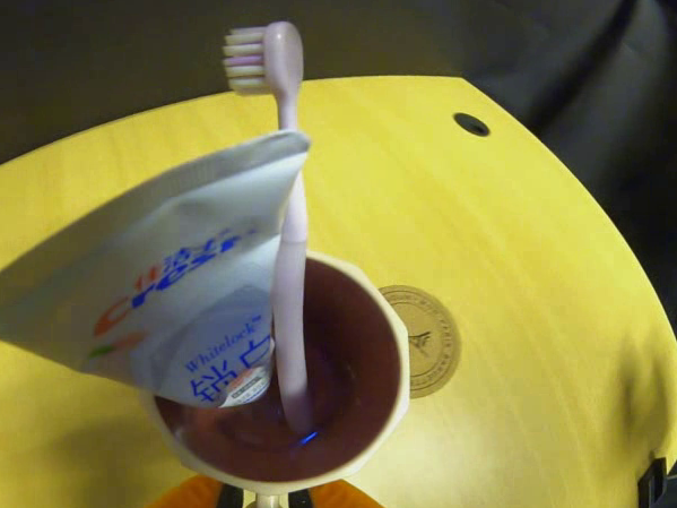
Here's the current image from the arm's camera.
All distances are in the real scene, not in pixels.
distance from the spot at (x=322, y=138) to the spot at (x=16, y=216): 31.7 cm
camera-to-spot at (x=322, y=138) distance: 36.7 cm
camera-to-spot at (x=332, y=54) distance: 38.4 cm
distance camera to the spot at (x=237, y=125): 35.2 cm
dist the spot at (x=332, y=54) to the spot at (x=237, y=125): 16.3 cm
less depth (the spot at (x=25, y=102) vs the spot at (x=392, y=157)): The spot at (x=25, y=102)
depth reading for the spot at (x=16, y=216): 23.4 cm
